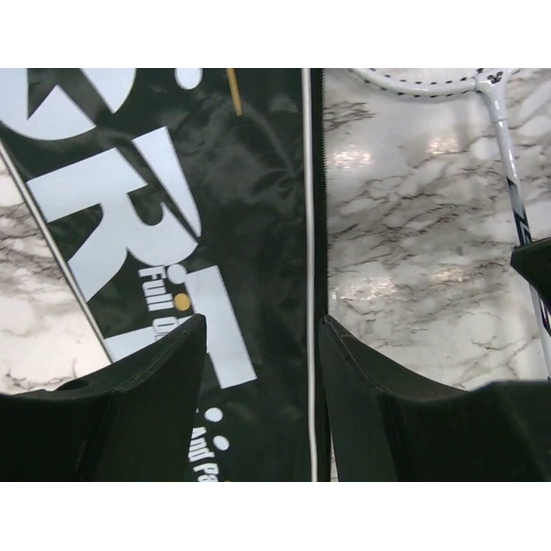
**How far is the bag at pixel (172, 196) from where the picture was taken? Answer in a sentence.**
The z-distance from the camera to the bag at pixel (172, 196) is 24cm.

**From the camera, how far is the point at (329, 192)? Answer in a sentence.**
Looking through the camera, the point at (329, 192) is about 24cm away.

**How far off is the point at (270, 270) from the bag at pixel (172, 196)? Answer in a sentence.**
The distance of the bag at pixel (172, 196) from the point at (270, 270) is about 9cm.

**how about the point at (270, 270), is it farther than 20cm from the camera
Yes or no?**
yes

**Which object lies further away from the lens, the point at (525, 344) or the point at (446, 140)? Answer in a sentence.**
Comparing how far the point at (525, 344) and the point at (446, 140) are from the camera, the farther is the point at (525, 344).

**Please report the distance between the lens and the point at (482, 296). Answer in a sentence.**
Measured from the camera, the point at (482, 296) is 26cm away.

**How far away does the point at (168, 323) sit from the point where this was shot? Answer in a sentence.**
The distance from the camera to the point at (168, 323) comes out to 26cm.

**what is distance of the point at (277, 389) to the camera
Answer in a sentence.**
From the lens, the point at (277, 389) is about 26cm away.

